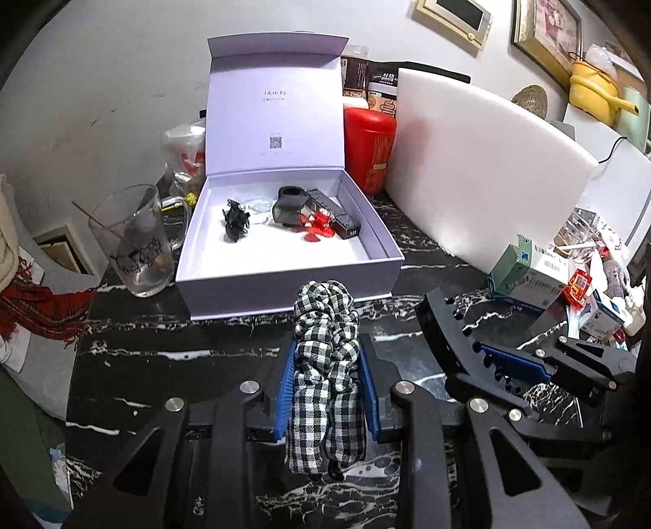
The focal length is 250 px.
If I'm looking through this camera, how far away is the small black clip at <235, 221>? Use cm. 30.8
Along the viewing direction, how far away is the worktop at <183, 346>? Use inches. 8.4
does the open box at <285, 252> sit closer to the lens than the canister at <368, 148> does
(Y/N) Y
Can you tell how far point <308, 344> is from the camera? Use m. 0.101
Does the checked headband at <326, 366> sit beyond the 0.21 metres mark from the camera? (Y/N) N
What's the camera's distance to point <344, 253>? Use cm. 32.4
